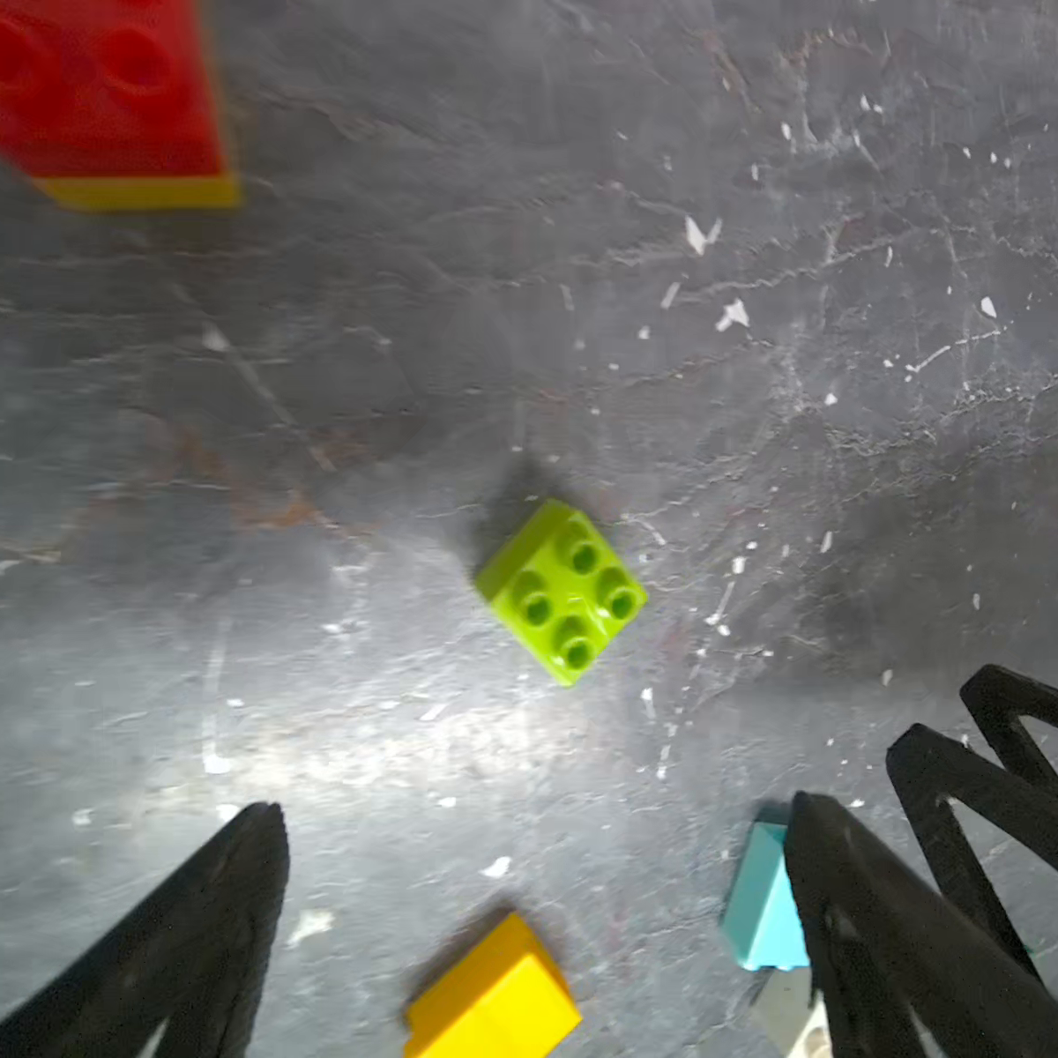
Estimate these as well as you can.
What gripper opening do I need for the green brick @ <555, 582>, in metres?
0.031 m
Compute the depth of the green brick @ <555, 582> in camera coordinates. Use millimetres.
144 mm
